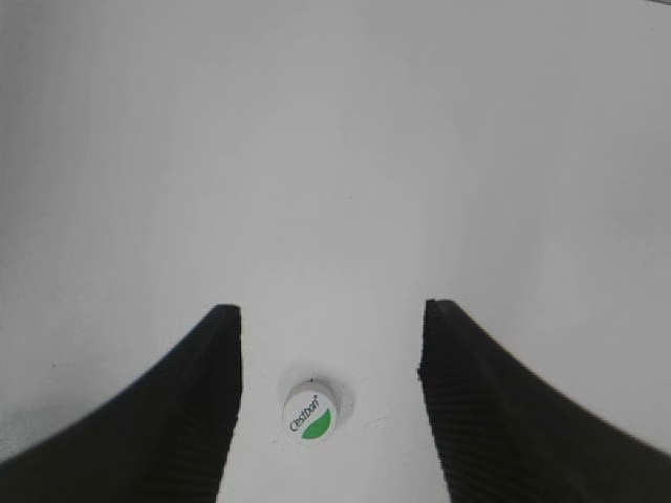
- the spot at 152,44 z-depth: 294 mm
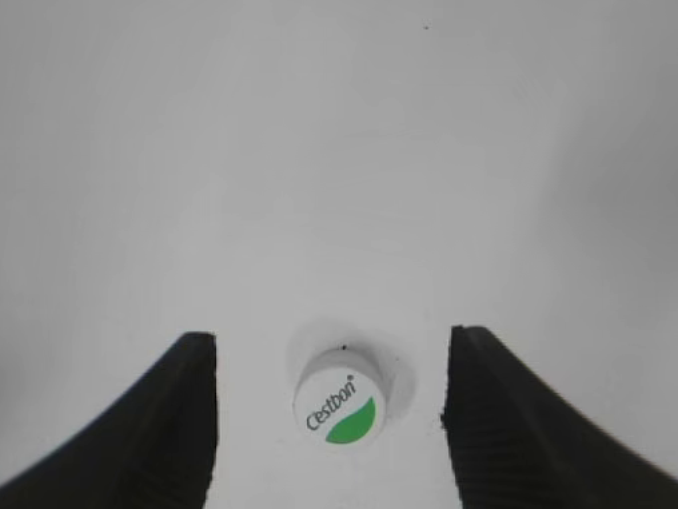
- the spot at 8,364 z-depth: 235 mm
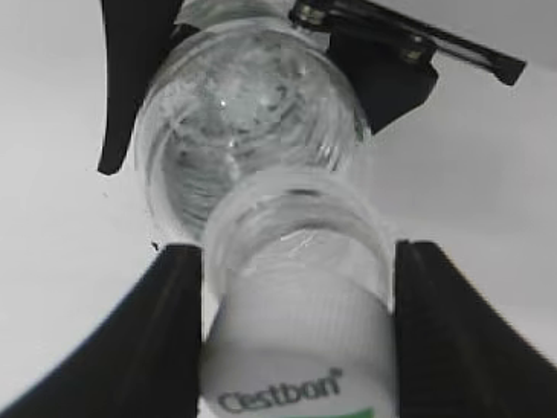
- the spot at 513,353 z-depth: 86 mm
